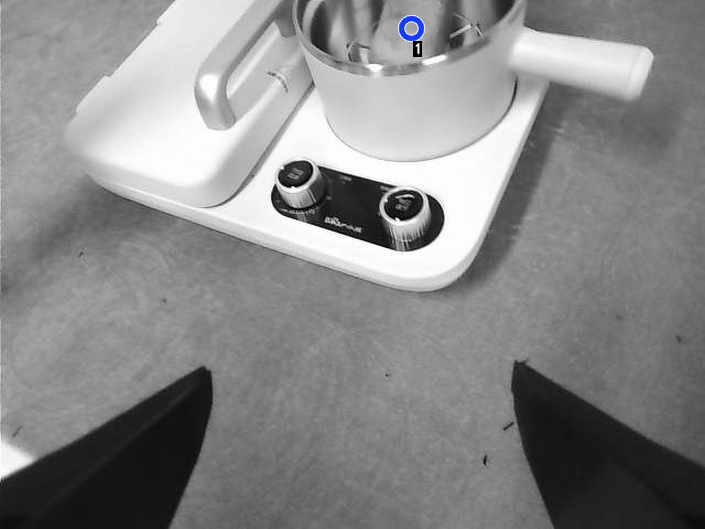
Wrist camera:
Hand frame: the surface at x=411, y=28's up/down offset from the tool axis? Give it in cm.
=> Approximately 9.7 centimeters up.
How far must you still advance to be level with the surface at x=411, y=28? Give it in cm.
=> Around 25.5 centimeters to go.
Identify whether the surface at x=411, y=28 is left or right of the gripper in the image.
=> That's right.
